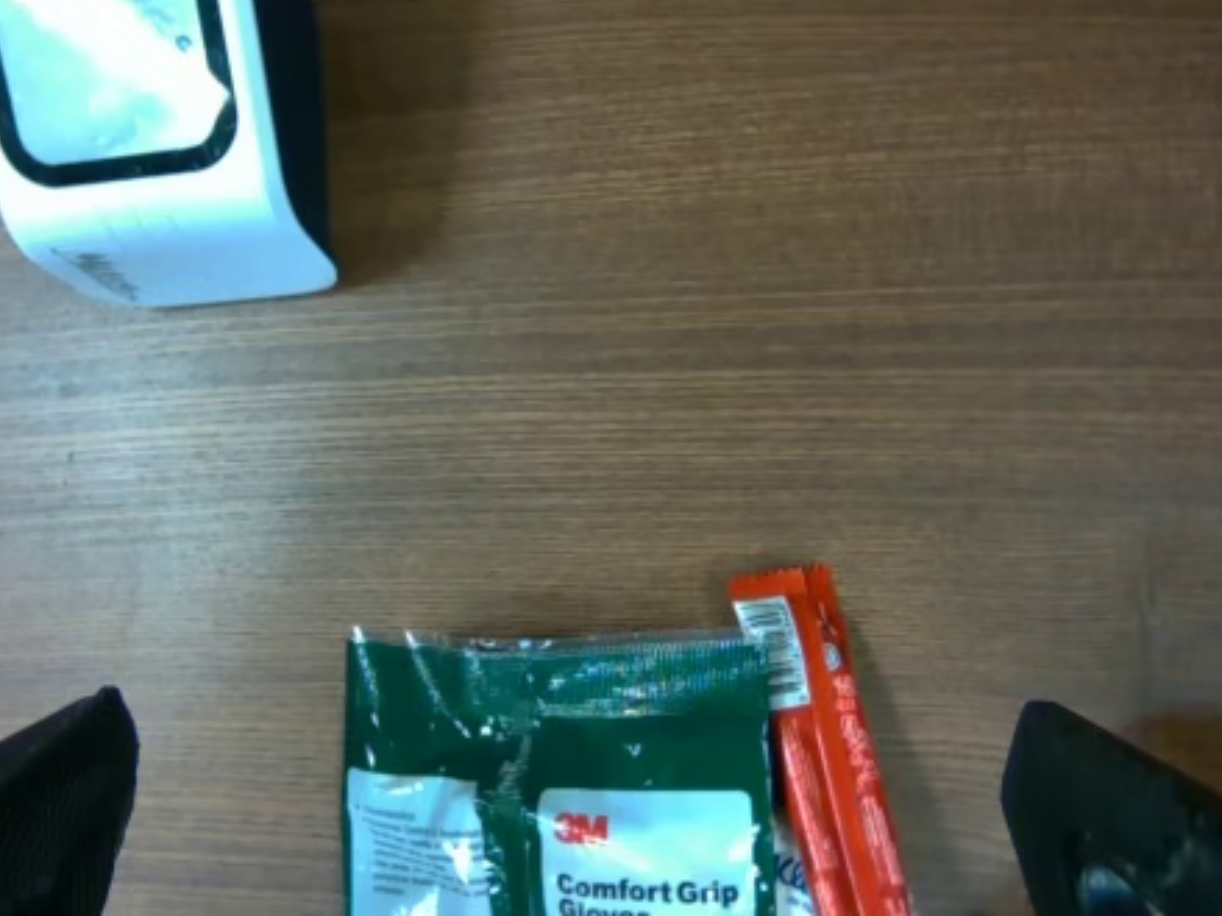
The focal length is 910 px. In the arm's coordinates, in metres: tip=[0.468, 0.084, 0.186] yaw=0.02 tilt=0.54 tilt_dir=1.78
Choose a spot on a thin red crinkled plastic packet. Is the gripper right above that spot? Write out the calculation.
Thin red crinkled plastic packet: pixel (786, 599)
Spot straight below the gripper: (640, 582)
Error right in the image ≈ 0.045 m
Error up in the image ≈ -0.004 m
Image right, in the arm's axes = (cos(yaw), sin(yaw)) = (cos(0.02), sin(0.02)) = (1.000, 0.020)
Image up, in the arm's axes = (-sin(yaw), cos(yaw)) = (-0.020, 1.000)
Move = error right * image right + error up * image up = 0.045 * (1.000, 0.020) + (-0.004) * (-0.020, 1.000) = (0.045, -0.003) m
New position = tip + move = (0.468, 0.084) + (0.045, -0.003) = (0.513, 0.081) m
Length of the move = sqrt(0.045^2 + (-0.003)^2) = 0.045 m
Lined up (within 0.02 m)? 0.045 >= 0.02, so no
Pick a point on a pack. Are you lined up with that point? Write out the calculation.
Pack: pixel (558, 761)
Spot straight below the gripper: (640, 582)
Error right in the image ≈ -0.022 m
Error up in the image ≈ -0.050 m
Image right, in the arm's axes = (cos(yaw), sin(yaw)) = (cos(0.02), sin(0.02)) = (1.000, 0.020)
Image up, in the arm's axes = (-sin(yaw), cos(yaw)) = (-0.020, 1.000)
Move = error right * image right + error up * image up = -0.022 * (1.000, 0.020) + (-0.050) * (-0.020, 1.000) = (-0.021, -0.050) m
New position = tip + move = (0.468, 0.084) + (-0.021, -0.050) = (0.447, 0.034) m
Length of the move = sqrt((-0.021)^2 + (-0.050)^2) = 0.054 m
Lined up (within 0.02 m)? 0.054 >= 0.02, so no
